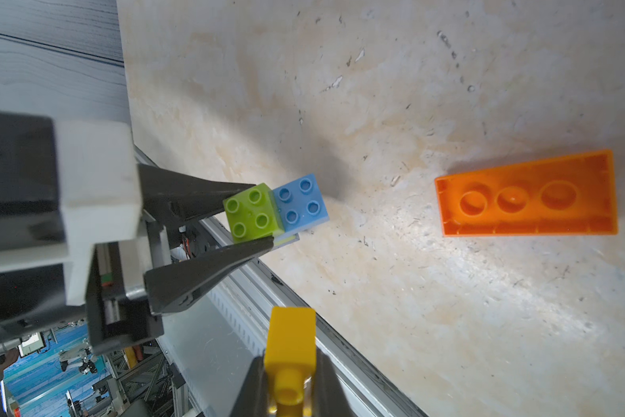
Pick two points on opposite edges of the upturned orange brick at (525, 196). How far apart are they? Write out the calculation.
Physical size ≈ 3.2 cm
Edge pixels: (523, 162), (529, 235)
Size in pixels = sqrt((529 - 523)^2 + (235 - 162)^2) = 73 px
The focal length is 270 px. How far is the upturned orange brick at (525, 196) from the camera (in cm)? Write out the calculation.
Depth = focal length * physical size / size in pixels = 270 * 3.2 / 73 = 11.8 cm
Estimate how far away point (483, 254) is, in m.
0.151
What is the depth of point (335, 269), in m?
0.234
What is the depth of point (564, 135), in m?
0.118
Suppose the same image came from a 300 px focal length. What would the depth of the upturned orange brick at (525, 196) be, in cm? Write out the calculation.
Depth = focal length * physical size / size in pixels = 300 * 3.2 / 73 = 13.2 cm
